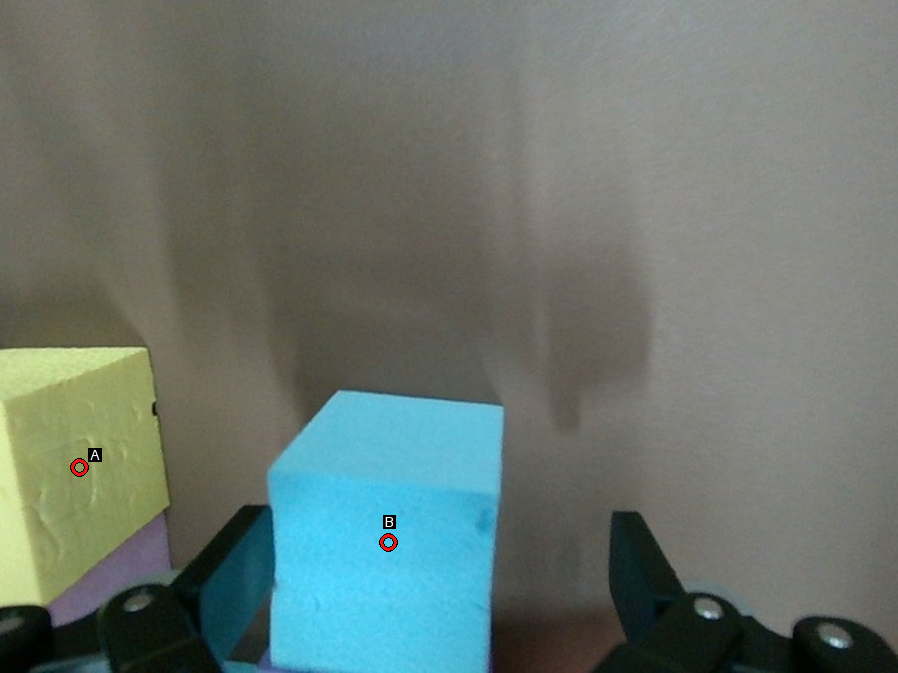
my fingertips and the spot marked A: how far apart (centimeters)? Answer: 11
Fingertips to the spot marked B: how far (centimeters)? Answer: 3
